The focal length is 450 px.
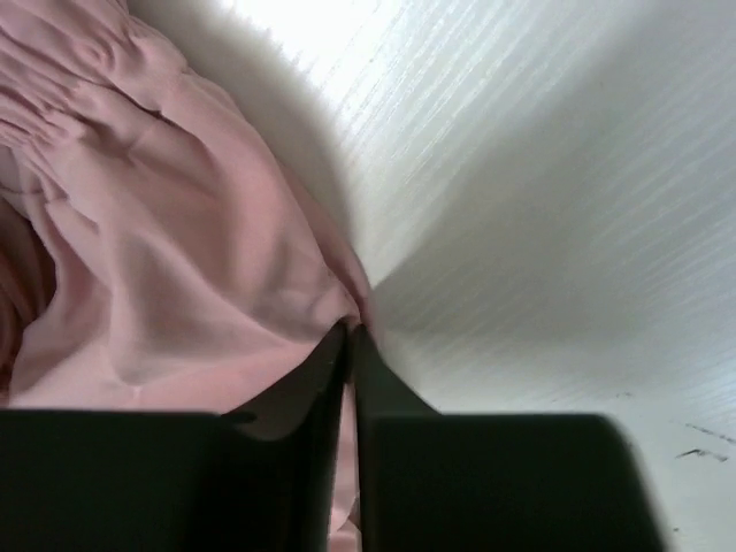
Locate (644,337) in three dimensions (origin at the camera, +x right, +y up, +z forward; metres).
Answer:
(0.082, -0.016, 0.132)

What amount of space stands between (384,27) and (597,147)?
5.5cm

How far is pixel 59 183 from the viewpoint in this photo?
12.5 cm

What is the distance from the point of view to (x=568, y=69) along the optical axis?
0.09 meters

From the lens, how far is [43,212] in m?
0.14

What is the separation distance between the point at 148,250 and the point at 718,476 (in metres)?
0.21

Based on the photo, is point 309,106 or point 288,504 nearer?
point 288,504

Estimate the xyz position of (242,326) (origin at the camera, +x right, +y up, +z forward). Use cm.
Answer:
(-4.0, -1.4, 14.2)

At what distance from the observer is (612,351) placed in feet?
0.45

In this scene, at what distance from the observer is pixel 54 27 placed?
0.10 meters

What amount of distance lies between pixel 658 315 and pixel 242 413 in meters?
0.12

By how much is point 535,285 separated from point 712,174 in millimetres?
49

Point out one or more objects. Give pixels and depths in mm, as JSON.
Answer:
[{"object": "gathered waist", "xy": [69, 92], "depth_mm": 113}]

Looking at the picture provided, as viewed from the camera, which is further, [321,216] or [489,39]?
[321,216]

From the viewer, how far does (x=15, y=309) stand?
0.15 metres

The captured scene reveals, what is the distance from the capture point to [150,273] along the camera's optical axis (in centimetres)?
13.3

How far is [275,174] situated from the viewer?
0.12 metres

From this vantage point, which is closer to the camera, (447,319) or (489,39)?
(489,39)
